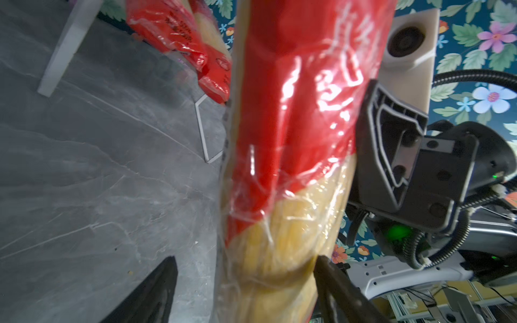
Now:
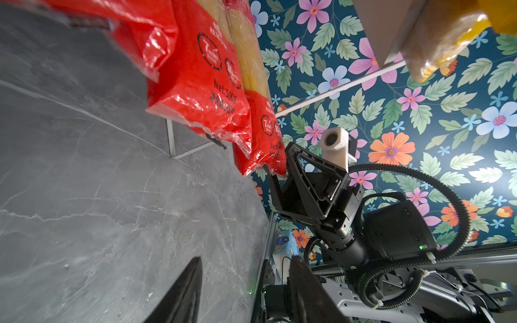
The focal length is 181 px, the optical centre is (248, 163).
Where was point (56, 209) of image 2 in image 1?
[145, 173]
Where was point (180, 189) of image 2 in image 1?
[213, 183]
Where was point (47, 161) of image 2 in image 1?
[142, 149]
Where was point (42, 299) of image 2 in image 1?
[140, 215]
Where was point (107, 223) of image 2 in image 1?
[170, 189]
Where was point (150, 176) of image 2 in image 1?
[193, 170]
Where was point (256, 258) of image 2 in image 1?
hidden
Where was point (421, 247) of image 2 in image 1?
moved
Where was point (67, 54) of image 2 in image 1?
[149, 102]
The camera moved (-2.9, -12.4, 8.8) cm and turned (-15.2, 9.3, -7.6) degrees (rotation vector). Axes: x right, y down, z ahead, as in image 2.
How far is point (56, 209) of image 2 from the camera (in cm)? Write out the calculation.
Match in image 1: (145, 173)
Lens distortion: small
Without the rotation = (145, 173) rotated by (15.2, -9.3, 7.6) degrees = (100, 104)
Disparity in y = 104 - 209 = -105 px
Pixels from centre = 104 - 163 = -59 px
Depth = (focal length × move down - pixels from centre × move ahead) / disparity = (181 × (-12.4) - (-59) × 8.8) / (-105) = (-2244.4 - (-519.2)) / (-105) = -1725.2 / (-105) = 16.4 cm
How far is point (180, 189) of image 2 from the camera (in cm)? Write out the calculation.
Match in image 1: (213, 183)
Lens distortion: small
Without the rotation = (213, 183) rotated by (15.2, -9.3, 7.6) degrees = (181, 127)
Disparity in y = 127 - 189 = -62 px
Pixels from centre = 127 - 163 = -36 px
Depth = (focal length × move down - pixels from centre × move ahead) / disparity = (181 × (-12.4) - (-36) × 8.8) / (-62) = (-2244.4 - (-316.8)) / (-62) = -1927.6 / (-62) = 31.1 cm
